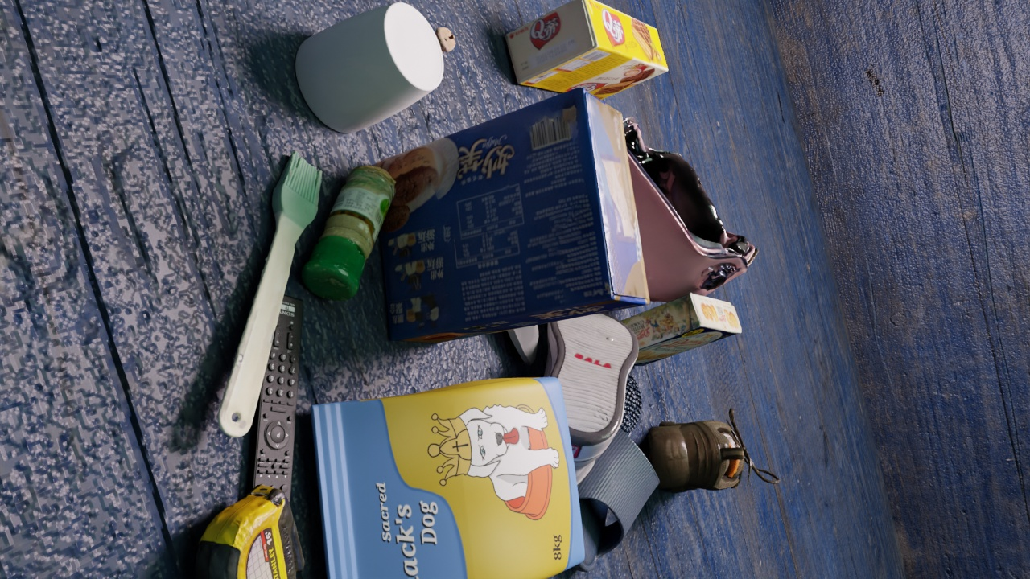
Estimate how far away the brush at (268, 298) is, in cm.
49.5
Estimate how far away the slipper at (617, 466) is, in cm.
81.7
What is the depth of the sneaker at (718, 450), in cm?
94.3
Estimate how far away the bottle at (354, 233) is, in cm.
55.9
